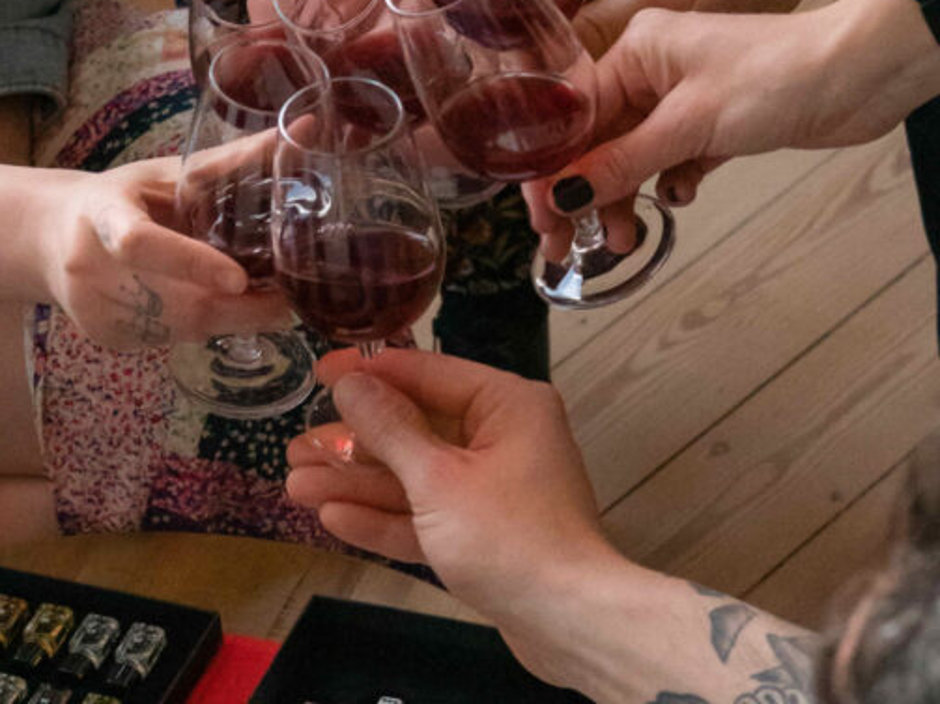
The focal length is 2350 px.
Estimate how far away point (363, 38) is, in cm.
104.3
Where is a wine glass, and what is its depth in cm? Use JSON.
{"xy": [242, 221], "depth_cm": 96.9}
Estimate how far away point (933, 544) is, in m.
0.664
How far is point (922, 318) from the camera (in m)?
1.620
